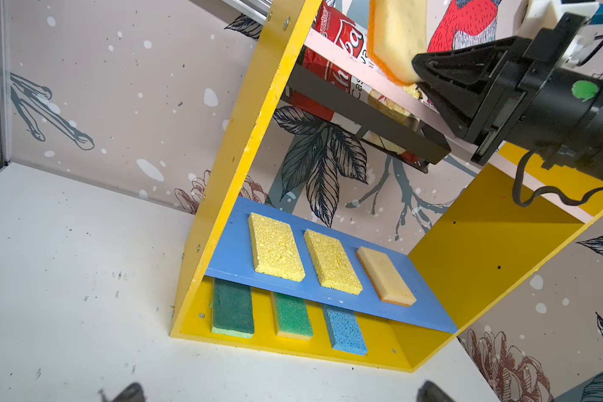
the orange-backed sponge near (398,7) alignment move from the gripper axis:
0.110 m right, 0.142 m up
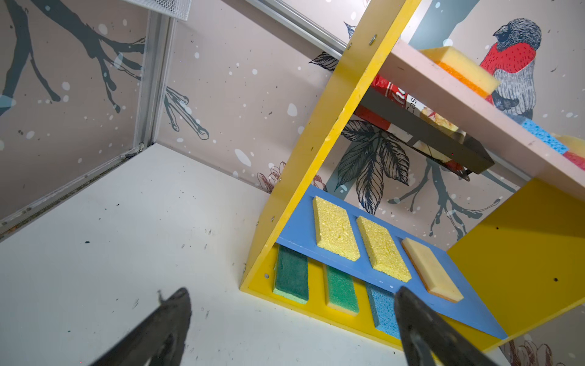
the light blue sponge near (522,121) alignment move from the gripper axis:
0.273 m right, 0.036 m up
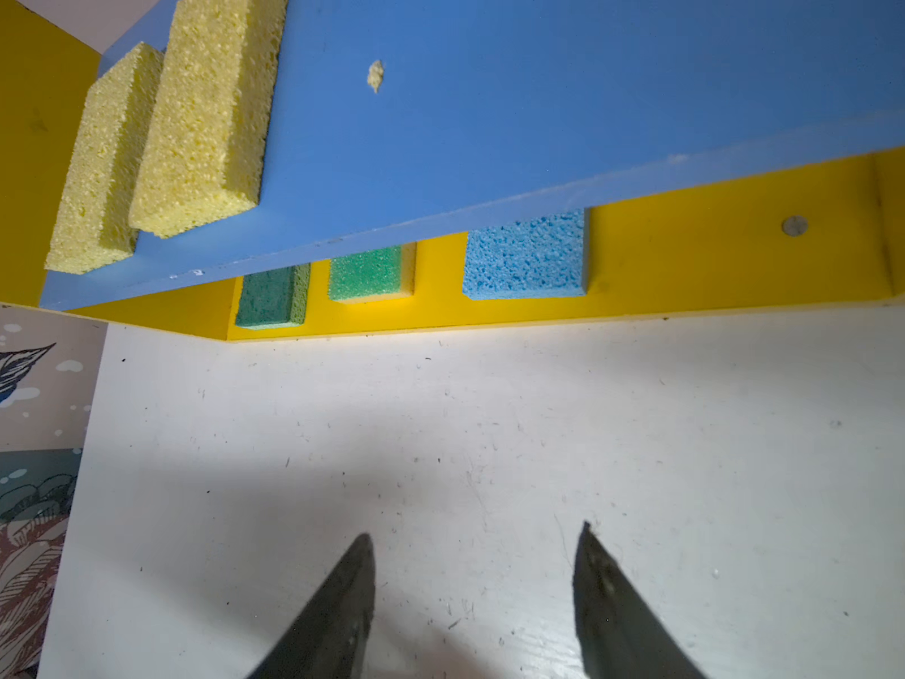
the blue board near (542,107) alignment move from the gripper axis:
0.017 m right, 0.093 m up
